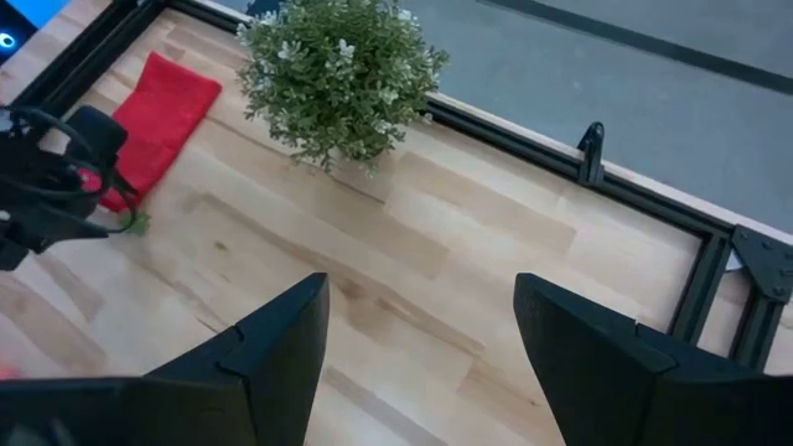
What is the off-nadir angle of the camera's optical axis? 22 degrees
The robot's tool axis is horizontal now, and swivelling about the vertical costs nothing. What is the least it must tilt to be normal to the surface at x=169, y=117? 89 degrees
